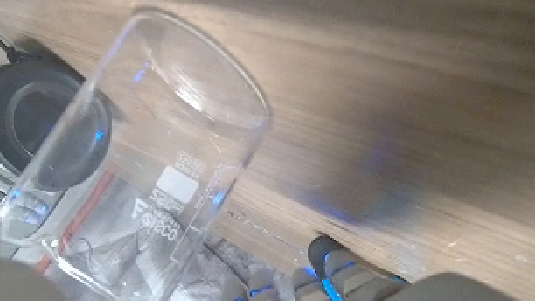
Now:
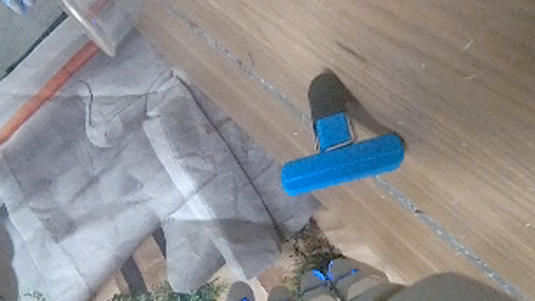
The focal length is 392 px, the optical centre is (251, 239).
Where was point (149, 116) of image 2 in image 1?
[141, 250]
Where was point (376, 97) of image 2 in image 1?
[373, 254]
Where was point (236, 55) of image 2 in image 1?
[227, 208]
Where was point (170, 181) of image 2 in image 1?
out of view
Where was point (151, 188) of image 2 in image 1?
out of view
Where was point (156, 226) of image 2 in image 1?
out of view
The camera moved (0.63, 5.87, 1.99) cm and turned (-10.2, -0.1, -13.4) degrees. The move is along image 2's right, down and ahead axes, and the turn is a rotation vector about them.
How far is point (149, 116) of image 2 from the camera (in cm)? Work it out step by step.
Same point in image 1: (141, 250)
Lens distortion: small, but non-square pixels can throw off triangulation
Depth by eye ≈ 74.5 cm
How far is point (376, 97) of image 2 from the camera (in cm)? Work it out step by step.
Same point in image 1: (373, 254)
Lens distortion: small, but non-square pixels can throw off triangulation
Depth by eye ≈ 22.7 cm
